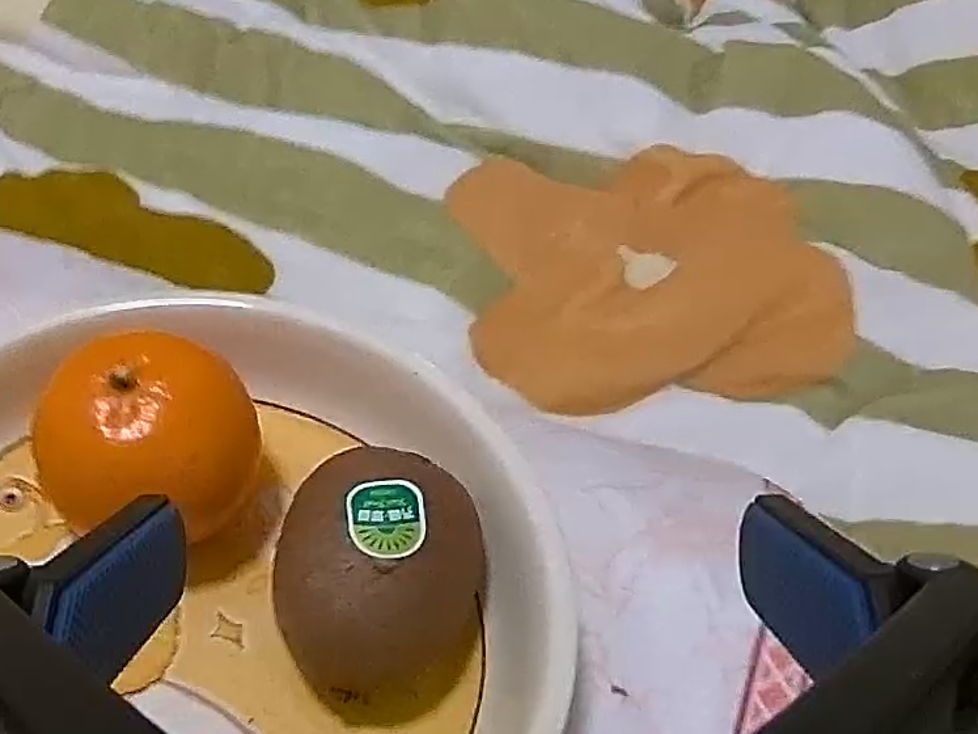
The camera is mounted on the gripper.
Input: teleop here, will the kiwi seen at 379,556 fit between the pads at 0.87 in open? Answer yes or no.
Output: no
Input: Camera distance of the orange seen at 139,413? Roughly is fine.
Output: It's 23 cm away.
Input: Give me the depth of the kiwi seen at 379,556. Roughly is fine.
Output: I'd say 22 cm.
